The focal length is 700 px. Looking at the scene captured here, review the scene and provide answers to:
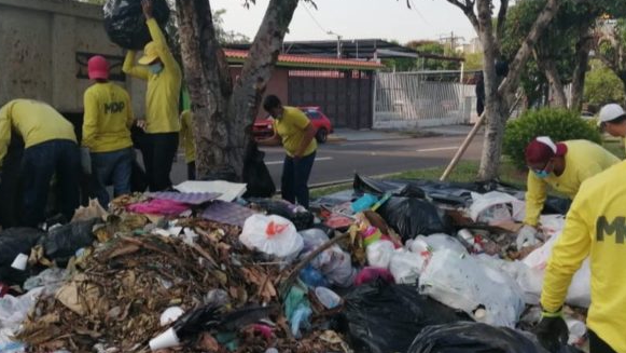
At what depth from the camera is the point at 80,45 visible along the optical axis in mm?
6728

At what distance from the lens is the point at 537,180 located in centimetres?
535

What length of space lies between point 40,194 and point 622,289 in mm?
4687

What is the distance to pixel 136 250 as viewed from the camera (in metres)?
4.03

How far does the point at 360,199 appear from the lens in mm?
6534

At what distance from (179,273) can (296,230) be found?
1.31m

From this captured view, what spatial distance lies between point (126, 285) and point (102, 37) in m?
3.84

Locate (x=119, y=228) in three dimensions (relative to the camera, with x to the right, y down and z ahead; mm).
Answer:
(-1290, 346, 4719)

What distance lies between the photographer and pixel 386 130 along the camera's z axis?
94.3ft

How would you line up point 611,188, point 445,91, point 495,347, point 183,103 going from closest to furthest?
1. point 611,188
2. point 495,347
3. point 183,103
4. point 445,91

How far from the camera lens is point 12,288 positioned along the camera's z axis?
4.53m

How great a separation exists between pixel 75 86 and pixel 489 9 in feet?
19.7

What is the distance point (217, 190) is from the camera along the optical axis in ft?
17.8

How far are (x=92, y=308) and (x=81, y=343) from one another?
0.74 feet

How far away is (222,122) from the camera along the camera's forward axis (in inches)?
251

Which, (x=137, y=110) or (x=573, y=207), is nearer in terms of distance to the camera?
(x=573, y=207)

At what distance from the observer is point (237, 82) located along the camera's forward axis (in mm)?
6565

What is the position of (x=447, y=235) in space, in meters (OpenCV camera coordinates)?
(1.08, 0.47, 5.55)

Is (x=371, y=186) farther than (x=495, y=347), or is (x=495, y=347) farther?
(x=371, y=186)

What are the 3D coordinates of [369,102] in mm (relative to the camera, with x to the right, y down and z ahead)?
(2353, -3115, 29273)

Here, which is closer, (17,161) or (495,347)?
(495,347)

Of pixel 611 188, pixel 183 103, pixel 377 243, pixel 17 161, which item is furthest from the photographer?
pixel 183 103

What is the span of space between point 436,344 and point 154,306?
1498 mm
